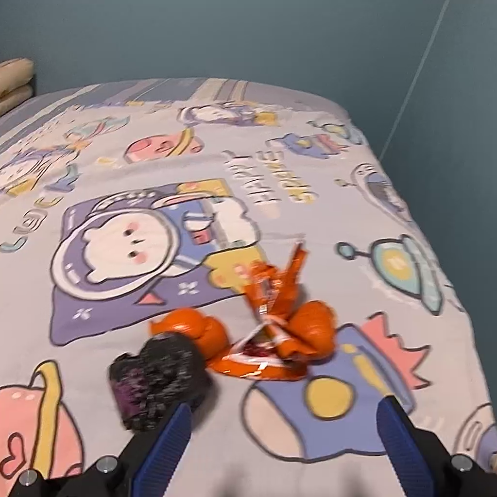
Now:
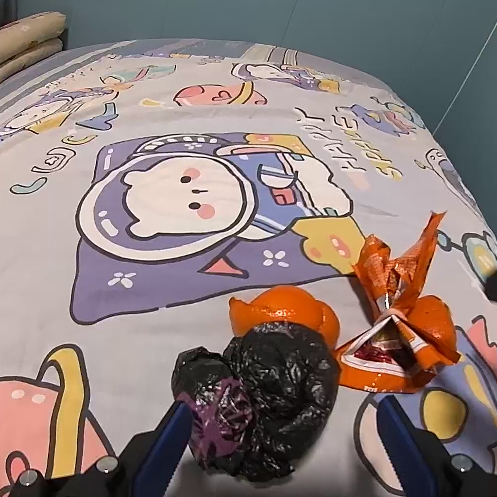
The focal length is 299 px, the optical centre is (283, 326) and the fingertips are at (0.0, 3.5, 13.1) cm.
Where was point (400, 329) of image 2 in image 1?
[270, 331]
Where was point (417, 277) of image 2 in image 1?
[286, 289]
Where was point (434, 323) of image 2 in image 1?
[310, 323]
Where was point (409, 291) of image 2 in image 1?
[280, 301]
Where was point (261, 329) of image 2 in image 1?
[156, 337]
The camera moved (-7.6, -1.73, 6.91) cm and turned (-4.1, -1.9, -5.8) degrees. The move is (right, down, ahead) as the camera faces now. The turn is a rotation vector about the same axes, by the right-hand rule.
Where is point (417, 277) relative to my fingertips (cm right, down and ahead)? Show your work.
In image 1: (286, 289)
Lens distortion: too large to triangulate
Depth by eye ≈ 18.8 cm
Right of the camera ≈ 9.1 cm
Down from the camera ≈ -3.4 cm
From the fingertips = (right, down, depth) - fingertips = (9.1, -3.4, 18.8) - (0.0, 3.5, 13.1) = (9.1, -6.9, 5.7) cm
Between the fingers? no
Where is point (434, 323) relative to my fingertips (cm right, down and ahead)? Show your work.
In image 1: (310, 323)
Lens distortion: too large to triangulate
Depth by eye ≈ 20.0 cm
Right of the camera ≈ 11.1 cm
Down from the camera ≈ -0.2 cm
From the fingertips = (right, down, depth) - fingertips = (11.1, -0.2, 20.0) - (0.0, 3.5, 13.1) = (11.1, -3.7, 6.9) cm
Between the fingers? no
